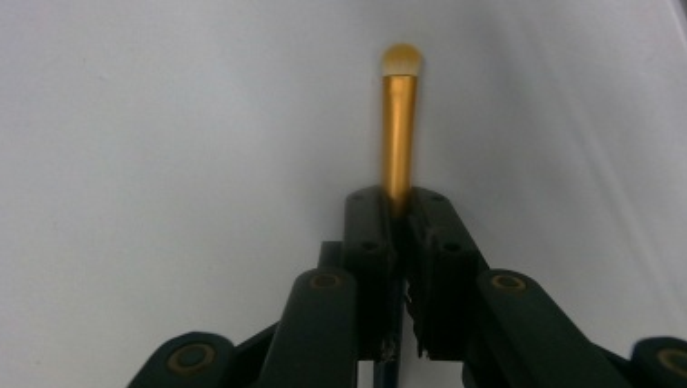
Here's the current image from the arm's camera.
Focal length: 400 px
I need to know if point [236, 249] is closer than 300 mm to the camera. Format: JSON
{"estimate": true}

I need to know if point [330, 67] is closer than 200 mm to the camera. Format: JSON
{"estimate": true}

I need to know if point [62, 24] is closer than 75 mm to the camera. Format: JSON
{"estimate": false}

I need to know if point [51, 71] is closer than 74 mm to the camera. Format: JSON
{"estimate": false}

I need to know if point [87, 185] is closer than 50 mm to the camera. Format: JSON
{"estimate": false}

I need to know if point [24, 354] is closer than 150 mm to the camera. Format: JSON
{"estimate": true}

